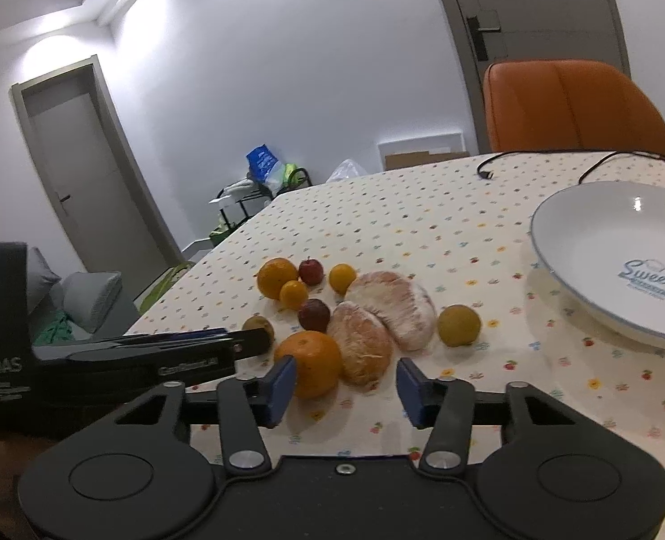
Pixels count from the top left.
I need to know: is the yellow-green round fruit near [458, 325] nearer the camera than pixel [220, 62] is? Yep
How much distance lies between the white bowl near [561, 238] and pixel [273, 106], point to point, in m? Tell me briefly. The estimated distance from pixel [273, 106] to the white bowl near [561, 238] is 1.92 m.
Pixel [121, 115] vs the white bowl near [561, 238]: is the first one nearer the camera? Nope
